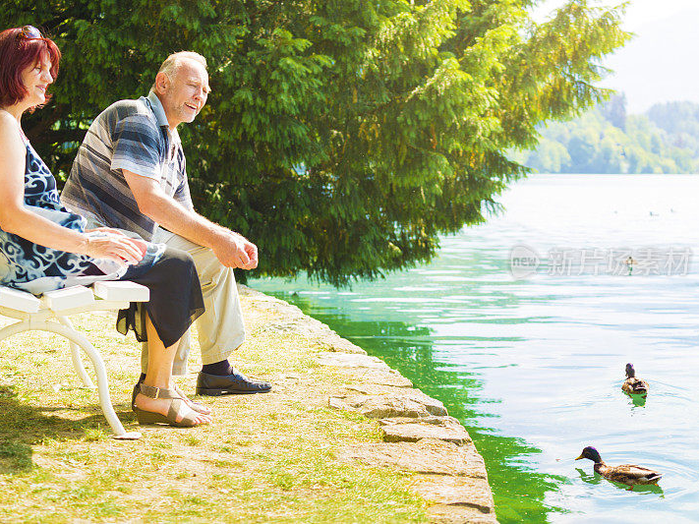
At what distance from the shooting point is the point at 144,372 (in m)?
7.87

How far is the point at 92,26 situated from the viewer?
19.8 meters

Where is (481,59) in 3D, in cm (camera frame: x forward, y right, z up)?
(2280, 171, 263)

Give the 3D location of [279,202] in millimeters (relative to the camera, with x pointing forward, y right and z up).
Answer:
(23587, -938, 806)

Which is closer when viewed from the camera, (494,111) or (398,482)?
(398,482)

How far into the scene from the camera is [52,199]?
6.84 m

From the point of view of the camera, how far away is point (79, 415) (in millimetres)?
7663

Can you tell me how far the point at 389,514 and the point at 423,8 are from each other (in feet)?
56.0

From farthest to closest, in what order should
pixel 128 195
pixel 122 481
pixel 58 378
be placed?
pixel 58 378
pixel 128 195
pixel 122 481

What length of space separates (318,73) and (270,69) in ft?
3.05

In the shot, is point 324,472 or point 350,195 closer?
point 324,472

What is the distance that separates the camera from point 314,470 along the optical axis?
656cm

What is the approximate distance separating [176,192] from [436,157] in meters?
14.8

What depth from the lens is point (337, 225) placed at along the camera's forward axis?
2548 cm

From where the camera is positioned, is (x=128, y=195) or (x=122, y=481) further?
(x=128, y=195)

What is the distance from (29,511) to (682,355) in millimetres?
17990

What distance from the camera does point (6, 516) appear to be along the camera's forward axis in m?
5.18

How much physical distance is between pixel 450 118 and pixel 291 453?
1561cm

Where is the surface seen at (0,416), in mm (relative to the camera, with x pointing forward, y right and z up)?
(7449, -1484, -656)

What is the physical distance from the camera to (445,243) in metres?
64.7

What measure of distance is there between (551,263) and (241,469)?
42643 millimetres

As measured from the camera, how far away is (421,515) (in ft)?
18.6

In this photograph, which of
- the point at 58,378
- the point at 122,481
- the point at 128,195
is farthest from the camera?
the point at 58,378
